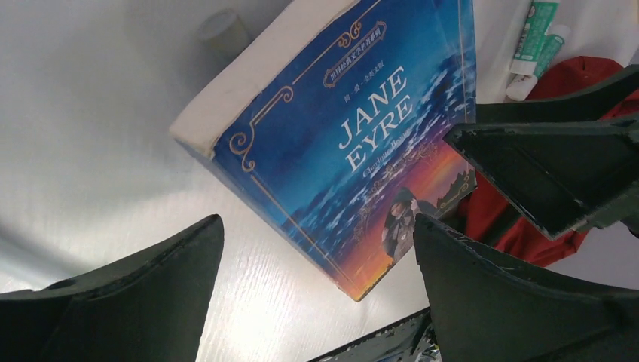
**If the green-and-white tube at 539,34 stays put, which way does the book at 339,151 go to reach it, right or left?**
right

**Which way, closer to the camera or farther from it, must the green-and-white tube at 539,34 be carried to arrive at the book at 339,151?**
closer

